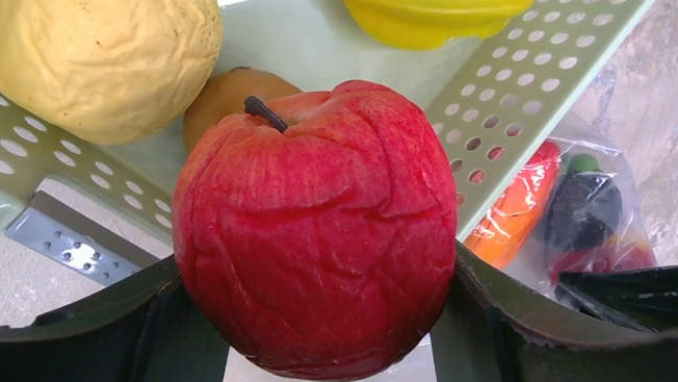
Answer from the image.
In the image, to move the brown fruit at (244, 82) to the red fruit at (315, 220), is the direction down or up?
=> Down
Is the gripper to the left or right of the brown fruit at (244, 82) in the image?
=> Right
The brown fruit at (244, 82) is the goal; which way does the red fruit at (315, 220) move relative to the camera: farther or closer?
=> Farther
